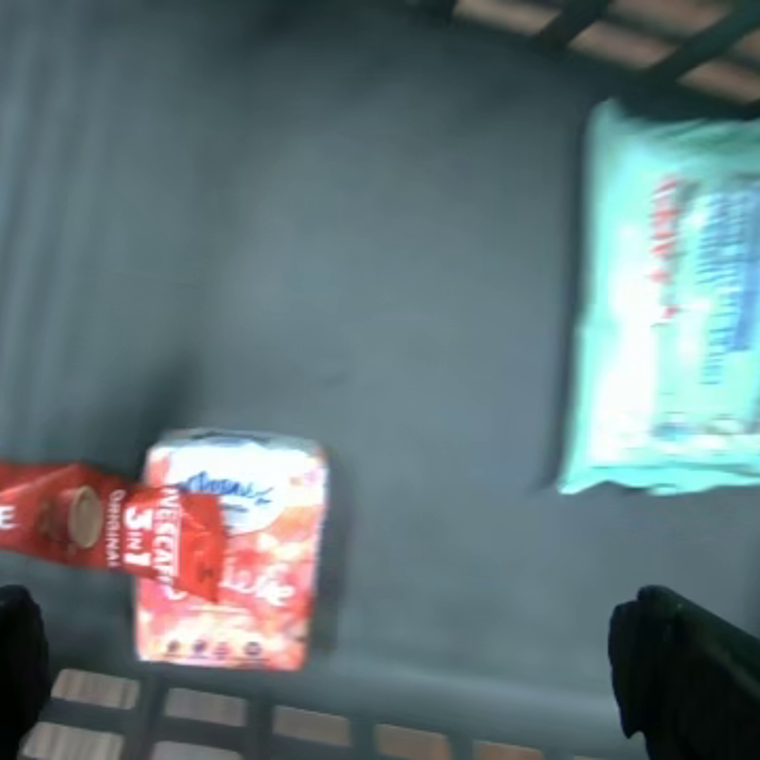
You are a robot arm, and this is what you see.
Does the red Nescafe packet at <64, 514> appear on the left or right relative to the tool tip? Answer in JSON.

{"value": "left"}

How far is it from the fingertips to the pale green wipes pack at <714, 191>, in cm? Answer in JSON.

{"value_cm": 17.6}

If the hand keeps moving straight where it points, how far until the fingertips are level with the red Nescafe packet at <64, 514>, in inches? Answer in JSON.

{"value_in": 4.1}

